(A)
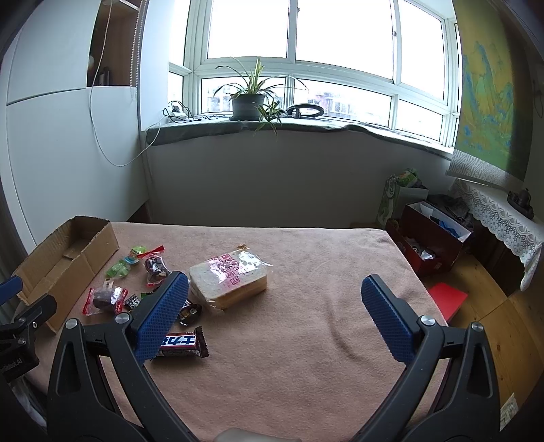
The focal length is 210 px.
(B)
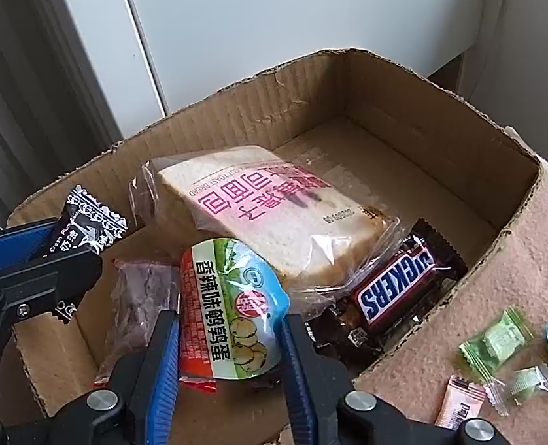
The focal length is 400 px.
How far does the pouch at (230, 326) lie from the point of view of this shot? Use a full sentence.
The depth of the pouch at (230, 326) is 11 cm.
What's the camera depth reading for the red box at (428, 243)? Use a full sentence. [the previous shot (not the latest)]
Judging by eye, the red box at (428, 243) is 64 cm from the camera.
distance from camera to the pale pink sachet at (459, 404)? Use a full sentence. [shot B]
Relative to the camera, the pale pink sachet at (459, 404) sits at a depth of 17 cm.
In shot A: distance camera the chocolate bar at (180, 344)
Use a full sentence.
The chocolate bar at (180, 344) appears at a camera distance of 19 cm.
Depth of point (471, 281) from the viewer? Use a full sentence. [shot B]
The camera sees point (471, 281) at a depth of 21 cm.
